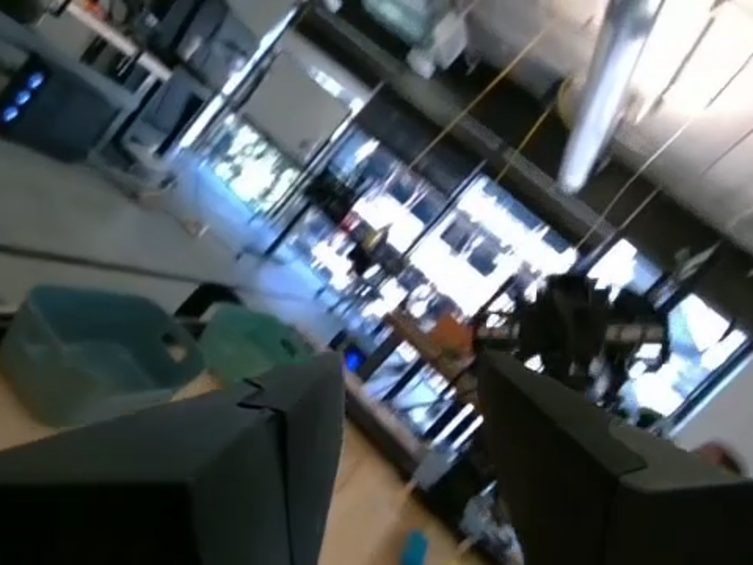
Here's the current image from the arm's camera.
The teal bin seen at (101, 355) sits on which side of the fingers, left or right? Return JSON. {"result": "left"}
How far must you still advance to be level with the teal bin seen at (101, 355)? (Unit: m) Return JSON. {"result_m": 0.319}
